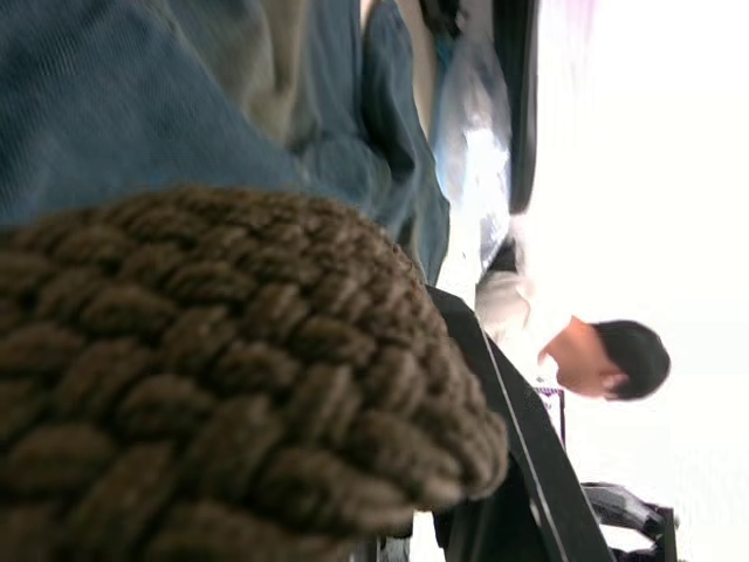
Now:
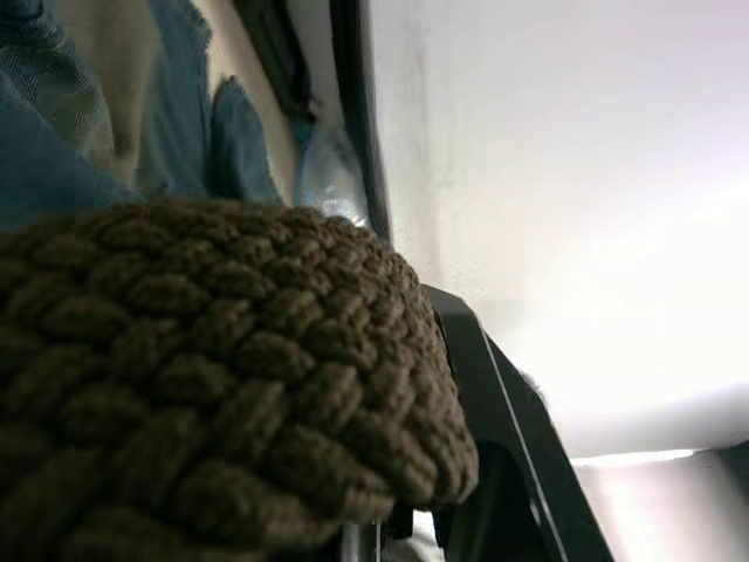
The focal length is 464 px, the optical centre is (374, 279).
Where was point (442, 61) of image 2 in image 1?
out of view
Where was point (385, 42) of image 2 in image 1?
out of view
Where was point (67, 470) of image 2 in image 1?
on the gripper
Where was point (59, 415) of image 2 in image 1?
on the gripper
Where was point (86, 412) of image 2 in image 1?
on the gripper
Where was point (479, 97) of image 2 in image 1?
out of view
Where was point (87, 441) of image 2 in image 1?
on the gripper
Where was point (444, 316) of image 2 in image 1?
on the gripper
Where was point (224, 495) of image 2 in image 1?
on the gripper
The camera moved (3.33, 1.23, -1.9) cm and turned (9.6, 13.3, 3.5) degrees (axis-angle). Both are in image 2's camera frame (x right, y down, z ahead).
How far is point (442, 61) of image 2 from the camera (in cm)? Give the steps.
Match in image 1: out of view, so can't triangulate
Depth ~ 64.1 cm
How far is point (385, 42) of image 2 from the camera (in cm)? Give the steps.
Match in image 1: out of view, so can't triangulate
Depth ~ 61.8 cm
